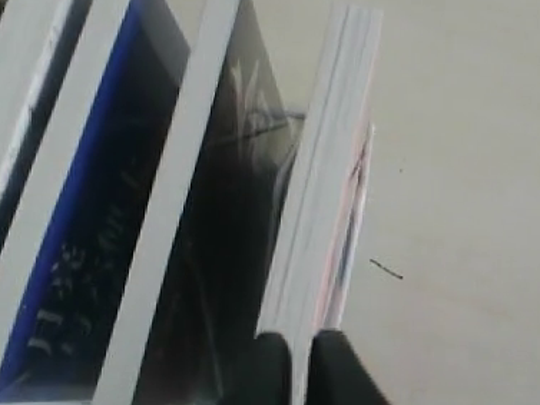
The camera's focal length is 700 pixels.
With respect to the fingers, the blue book at <86, 218> is located on the left.
The axial distance from the jaws to the blue book at <86, 218> is 4.5 inches.
